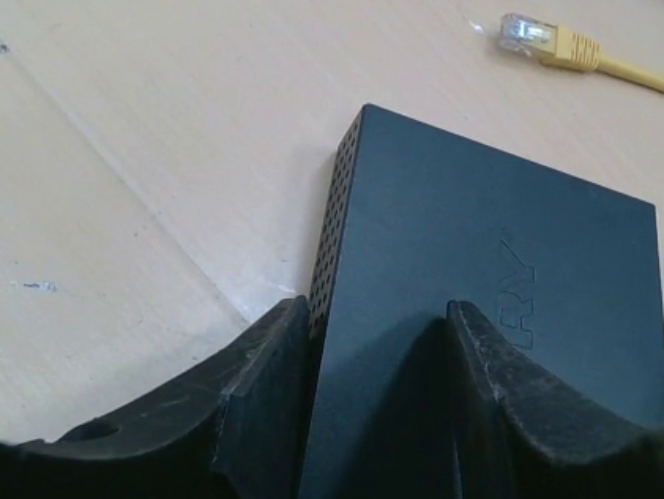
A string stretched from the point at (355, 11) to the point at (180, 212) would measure 9.6 centimetres.
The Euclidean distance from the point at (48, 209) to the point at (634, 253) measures 15.9 centimetres.
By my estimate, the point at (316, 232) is 17.6 centimetres from the camera.
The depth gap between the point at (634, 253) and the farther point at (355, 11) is 3.5 centimetres.
